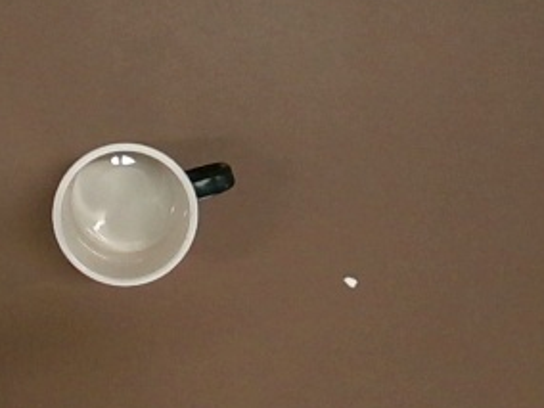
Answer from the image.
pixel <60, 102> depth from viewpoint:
21.3 in.
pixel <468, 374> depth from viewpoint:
24.8 in.
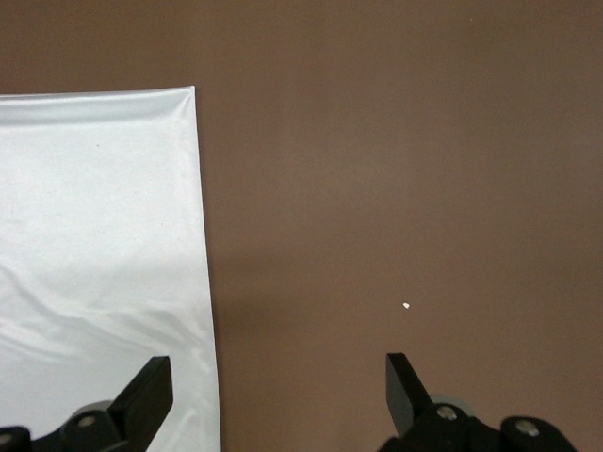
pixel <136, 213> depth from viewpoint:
21.5 in.
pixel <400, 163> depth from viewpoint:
22.2 in.
